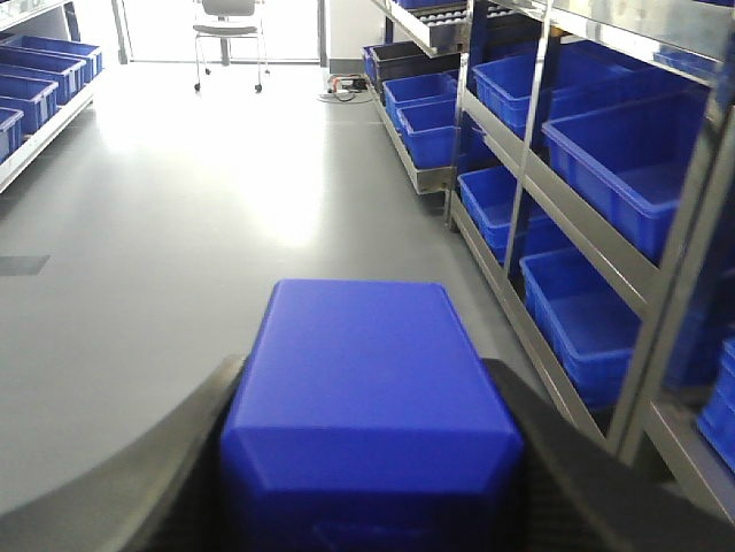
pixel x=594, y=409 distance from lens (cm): 123
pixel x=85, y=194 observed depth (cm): 252
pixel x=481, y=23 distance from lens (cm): 193
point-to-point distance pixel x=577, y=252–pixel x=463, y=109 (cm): 74
